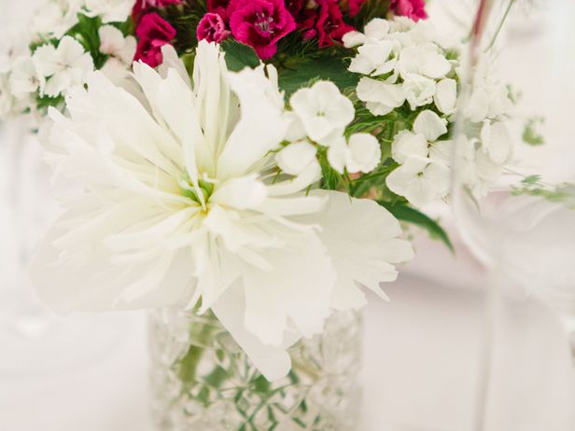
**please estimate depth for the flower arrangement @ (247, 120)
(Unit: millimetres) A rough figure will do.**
About 438 mm from the camera.

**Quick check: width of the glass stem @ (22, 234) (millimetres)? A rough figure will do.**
About 9 mm, judging by the image.

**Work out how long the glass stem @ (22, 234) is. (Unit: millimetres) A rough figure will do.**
97 mm end to end.

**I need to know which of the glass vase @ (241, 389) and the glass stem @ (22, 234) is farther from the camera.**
I think the glass stem.

